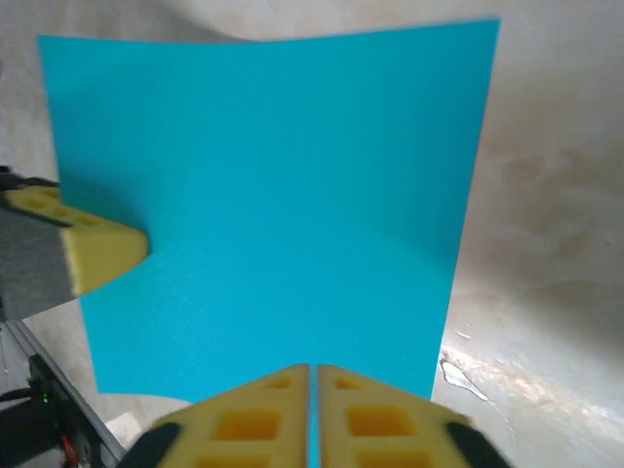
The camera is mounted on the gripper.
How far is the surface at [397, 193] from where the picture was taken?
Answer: approximately 12.7 centimeters
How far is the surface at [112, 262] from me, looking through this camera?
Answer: approximately 18.5 centimeters
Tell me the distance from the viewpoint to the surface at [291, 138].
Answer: approximately 15.1 centimeters
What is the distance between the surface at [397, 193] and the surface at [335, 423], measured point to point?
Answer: approximately 8.2 centimeters
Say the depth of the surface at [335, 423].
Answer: approximately 6.4 centimeters
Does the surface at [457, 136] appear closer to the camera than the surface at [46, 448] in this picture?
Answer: yes
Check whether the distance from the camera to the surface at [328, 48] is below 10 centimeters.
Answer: no
